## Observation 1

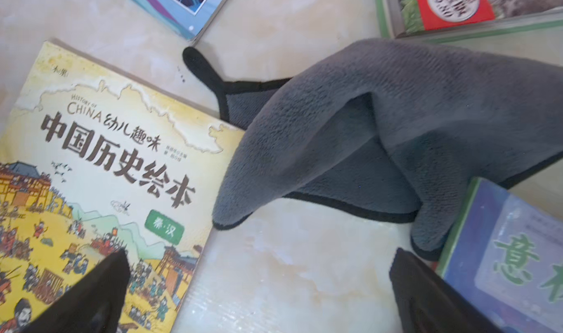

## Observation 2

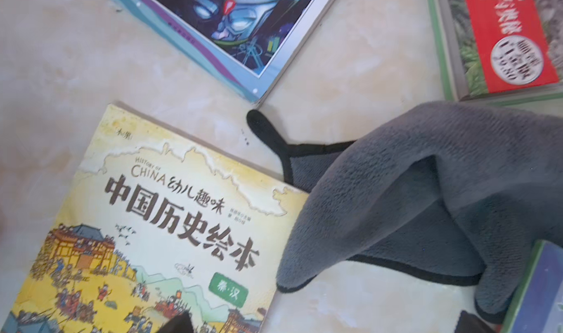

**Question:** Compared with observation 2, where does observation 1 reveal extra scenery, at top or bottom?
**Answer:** bottom

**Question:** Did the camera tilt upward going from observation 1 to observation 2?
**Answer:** yes

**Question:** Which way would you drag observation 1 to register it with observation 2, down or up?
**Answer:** down

